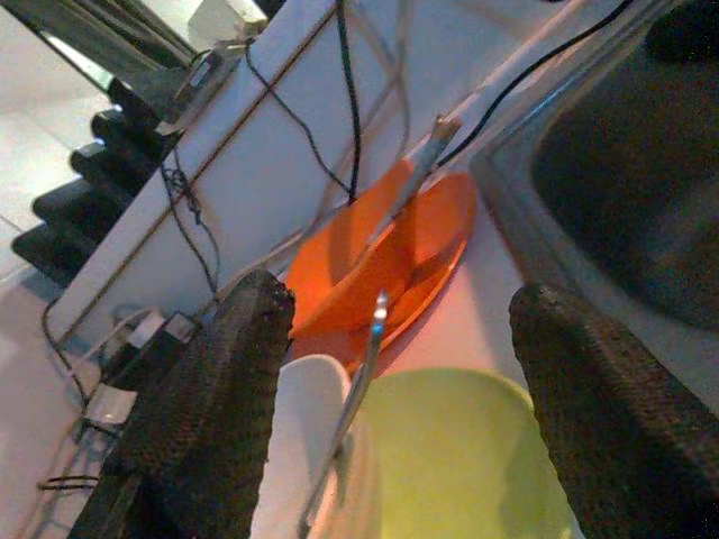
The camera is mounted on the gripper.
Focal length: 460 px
Question: hey which is further back, pixel (224,76) or the fork at (354,393)
Reply in plain English.
Answer: Between pixel (224,76) and the fork at (354,393), the greater distance from the camera belongs to pixel (224,76).

Question: distance from camera to pixel (231,202)? Reply in plain English.
Answer: Pixel (231,202) lies at roughly 57.3 cm from the camera.

Question: What depth does the camera see pixel (114,167) at? Reply in plain English.
Answer: The distance between the camera and pixel (114,167) comes out to 64.1 cm.

Question: How do pixel (375,508) and pixel (585,512) compare, which is closer to the camera? Reply in plain English.
Answer: Measured from the camera, the closer of pixel (375,508) and pixel (585,512) is pixel (585,512).

Question: I want to know how far pixel (310,319) is from the camera. Reply in plain English.
Answer: In camera coordinates, pixel (310,319) has a depth of 32.6 cm.

Question: Can you tell if pixel (244,387) is more than 20 cm away from the camera? Return a boolean.
Answer: False

Question: how far between pixel (231,202) and the fork at (354,393)
Reply in plain English.
Answer: As the crow flies, pixel (231,202) to the fork at (354,393) is 43.1 cm.

